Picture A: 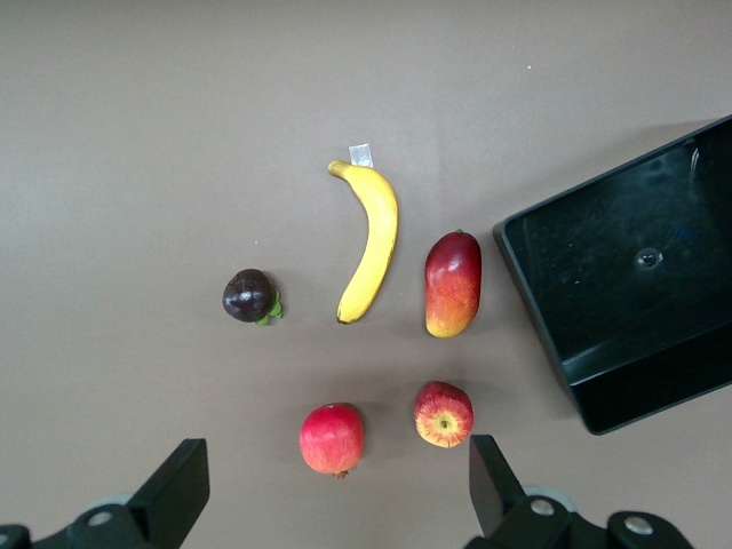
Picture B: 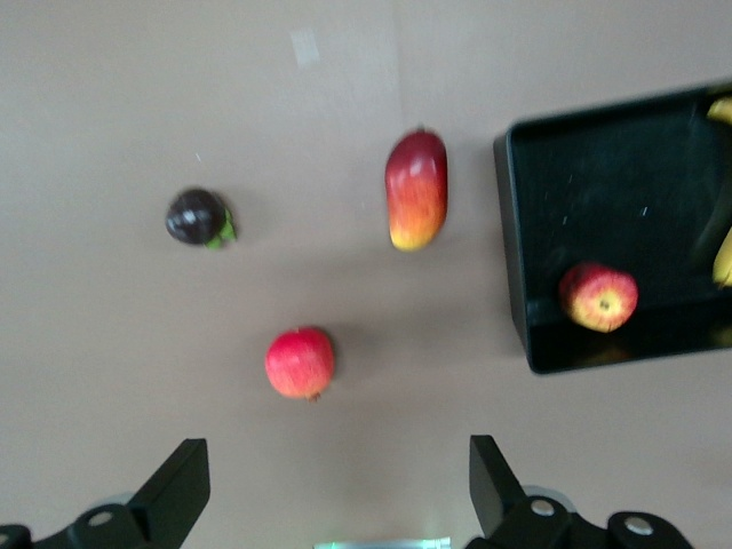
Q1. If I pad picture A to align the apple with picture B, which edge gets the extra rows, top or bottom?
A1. bottom

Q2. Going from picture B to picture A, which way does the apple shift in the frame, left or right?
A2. left

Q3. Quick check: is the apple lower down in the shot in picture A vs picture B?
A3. yes

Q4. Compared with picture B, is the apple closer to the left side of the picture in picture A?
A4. yes

